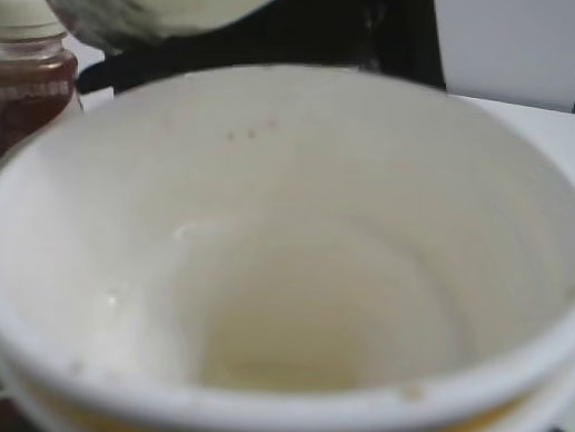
**Give an estimate of the distance between the point at (15, 74) and the point at (535, 87). In m, please.**
0.518

**Between the brown coffee bottle near (25, 68) and the point at (452, 29), how far is it in m? Answer 'None' if you can't see it.**
0.493

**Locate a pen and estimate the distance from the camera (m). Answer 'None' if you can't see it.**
None

